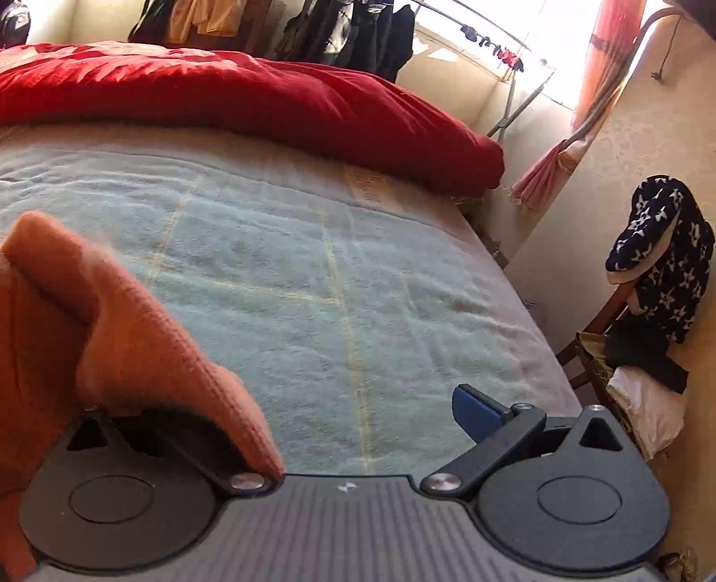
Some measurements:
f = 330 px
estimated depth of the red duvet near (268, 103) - 0.438m
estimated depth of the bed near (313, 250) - 0.323m
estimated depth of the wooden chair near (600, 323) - 0.760m
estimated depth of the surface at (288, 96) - 0.442m
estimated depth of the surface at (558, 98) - 1.339m
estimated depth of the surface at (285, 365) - 0.218m
